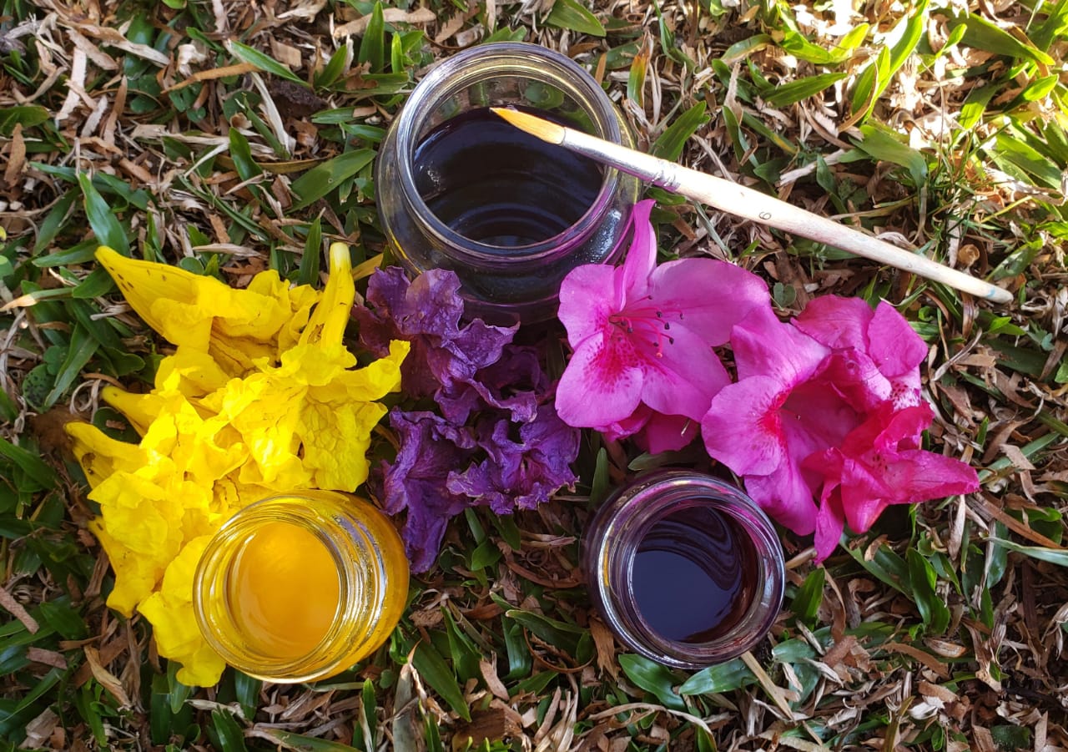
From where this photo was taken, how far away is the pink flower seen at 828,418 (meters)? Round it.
Estimated at 0.42 m.

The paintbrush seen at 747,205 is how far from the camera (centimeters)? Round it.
40 cm from the camera.

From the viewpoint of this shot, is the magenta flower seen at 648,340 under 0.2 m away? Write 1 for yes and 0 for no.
0

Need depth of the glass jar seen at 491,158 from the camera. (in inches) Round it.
The depth is 16 in.

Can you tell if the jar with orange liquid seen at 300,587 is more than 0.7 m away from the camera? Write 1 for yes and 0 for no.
0

